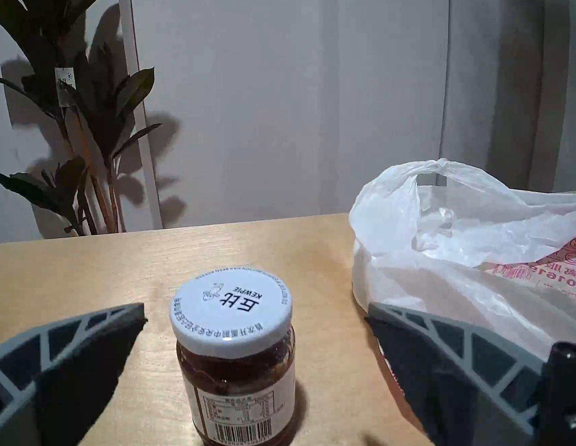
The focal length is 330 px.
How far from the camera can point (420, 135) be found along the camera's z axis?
1.45 meters

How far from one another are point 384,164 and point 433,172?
4.003 ft

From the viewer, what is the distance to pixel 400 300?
0.20m

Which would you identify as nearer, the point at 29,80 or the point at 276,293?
the point at 276,293

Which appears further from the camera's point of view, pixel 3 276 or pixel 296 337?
pixel 3 276

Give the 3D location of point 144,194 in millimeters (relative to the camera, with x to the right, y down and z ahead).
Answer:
(-594, -118, 1314)

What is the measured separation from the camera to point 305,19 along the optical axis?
4.421ft

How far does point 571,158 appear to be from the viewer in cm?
167.3

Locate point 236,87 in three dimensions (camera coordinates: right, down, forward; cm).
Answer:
(-22.1, -59.5, 140.4)

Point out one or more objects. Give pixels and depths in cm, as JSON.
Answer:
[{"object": "jar", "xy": [233, 355], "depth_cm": 12.8}]

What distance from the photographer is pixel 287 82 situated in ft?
4.70

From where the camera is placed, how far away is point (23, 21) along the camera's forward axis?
0.78 metres

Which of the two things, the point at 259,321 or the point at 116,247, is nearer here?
the point at 259,321

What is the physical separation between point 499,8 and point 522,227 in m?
1.78

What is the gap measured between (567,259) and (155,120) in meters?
1.47

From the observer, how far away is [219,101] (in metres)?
1.41

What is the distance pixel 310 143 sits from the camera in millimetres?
1558

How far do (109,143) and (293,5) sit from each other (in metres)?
0.95
